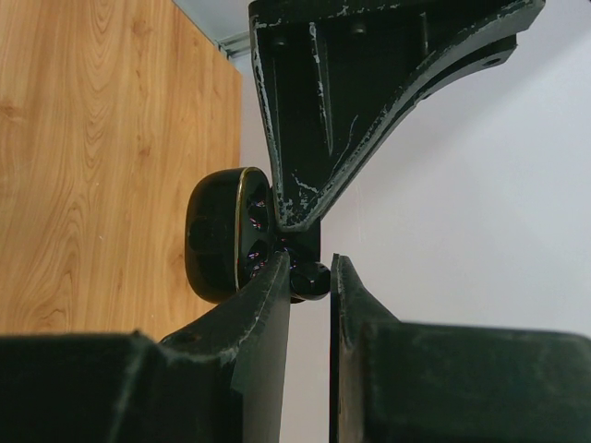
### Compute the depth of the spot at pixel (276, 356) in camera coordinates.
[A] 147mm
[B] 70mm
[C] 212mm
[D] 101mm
D

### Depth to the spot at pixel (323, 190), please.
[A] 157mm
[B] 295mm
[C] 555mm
A

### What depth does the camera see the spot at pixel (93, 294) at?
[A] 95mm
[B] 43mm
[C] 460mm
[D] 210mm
C

